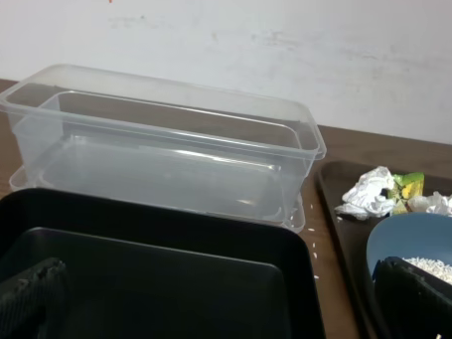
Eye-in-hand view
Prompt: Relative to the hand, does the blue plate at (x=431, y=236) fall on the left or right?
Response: My answer: right.

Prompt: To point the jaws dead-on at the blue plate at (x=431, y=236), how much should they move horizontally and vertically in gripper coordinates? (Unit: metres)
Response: Shift 0.219 m to the right and 0.144 m down.

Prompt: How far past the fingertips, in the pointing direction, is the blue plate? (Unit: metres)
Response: 0.194 m ahead.

